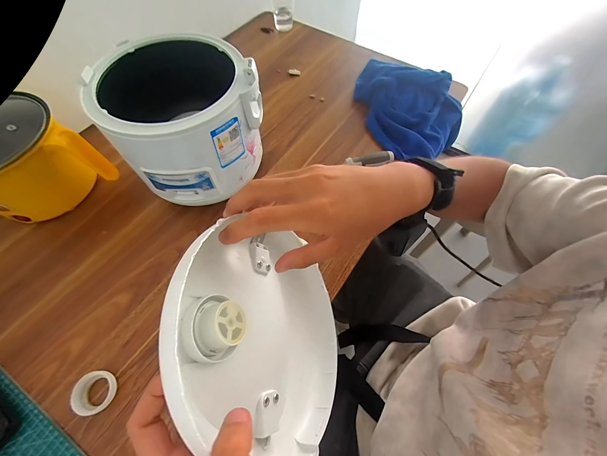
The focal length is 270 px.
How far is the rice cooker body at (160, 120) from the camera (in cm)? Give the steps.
Endpoints: (80, 102), (262, 102)
True size ≈ 27.9 cm
Size in pixels = 262 - 80 = 182 px
Depth = focal length · true size / size in pixels = 270 · 27.9 / 182 = 41.4 cm
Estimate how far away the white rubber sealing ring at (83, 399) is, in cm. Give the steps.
Endpoints: (71, 392), (116, 392)
True size ≈ 5.6 cm
Size in pixels = 116 - 71 = 45 px
Depth = focal length · true size / size in pixels = 270 · 5.6 / 45 = 33.6 cm
